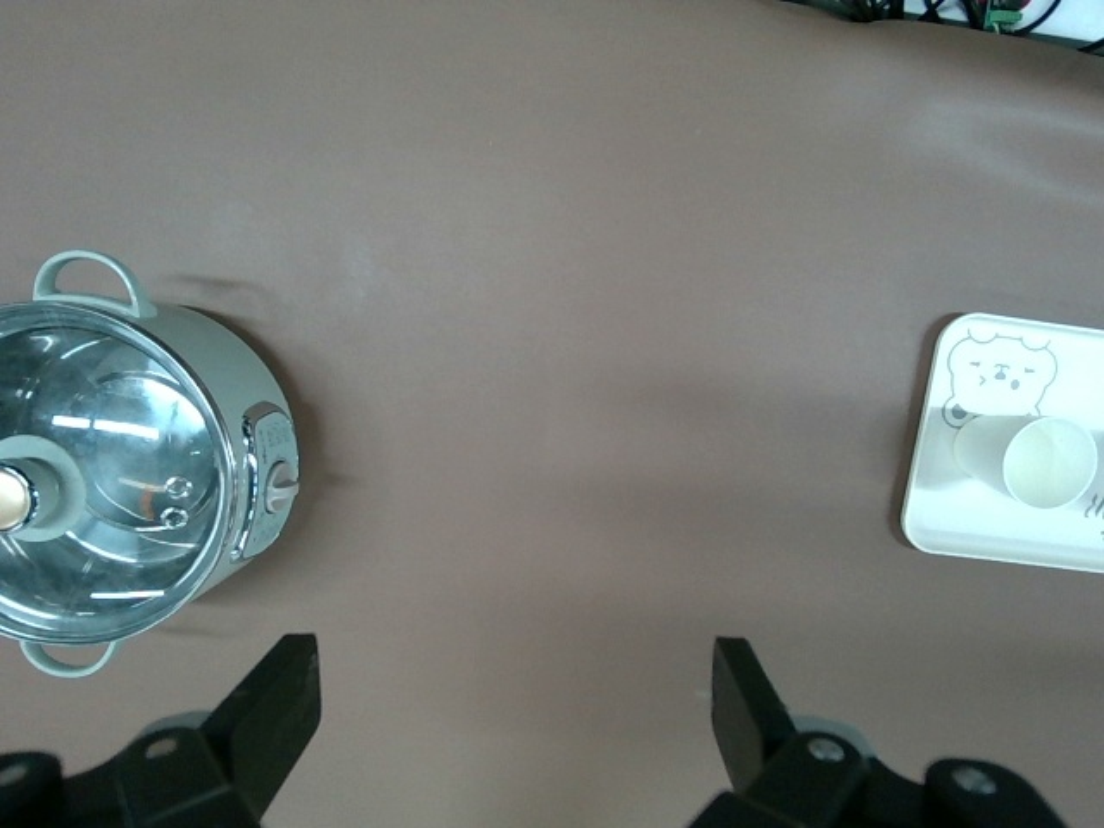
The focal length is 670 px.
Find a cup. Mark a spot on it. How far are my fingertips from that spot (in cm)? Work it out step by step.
Where the fingertips would meet: pixel (515, 674), depth ≈ 16.4 cm
Cup: pixel (1041, 461), depth ≈ 52.9 cm
Forward = object depth − fingertip depth = 52.9 − 16.4 = 36.5 cm
Right of the fingertips ≈ 39.6 cm
Down from the fingertips ≈ -3.0 cm
Straight-line distance = √(forward² + right² + down²) = √(36.5² + 39.6² + (-3.0)²) = 53.9 cm
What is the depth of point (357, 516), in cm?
60.3
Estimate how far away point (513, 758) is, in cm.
63.7
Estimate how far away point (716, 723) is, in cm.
14.8
